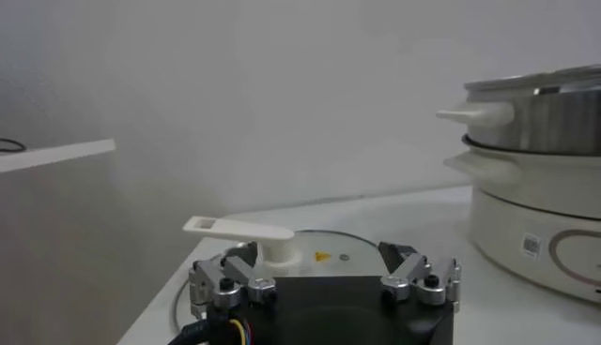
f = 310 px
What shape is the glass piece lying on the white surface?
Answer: Round, like a disc
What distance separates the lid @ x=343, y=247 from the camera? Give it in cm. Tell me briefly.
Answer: It's roughly 47.0 centimetres from the lens.
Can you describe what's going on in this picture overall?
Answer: A black gripper with metal-jointed fingers reaches in from the bottom of the view over a white surface. Just beyond it lies a round glass lid with a white handle, and on the right stands a cream-coloured electric cooker with a metal section stacked on top. Behind them is a plain, pale wall.
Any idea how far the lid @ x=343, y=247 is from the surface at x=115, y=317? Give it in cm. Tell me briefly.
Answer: My estimate is 71.3 centimetres.
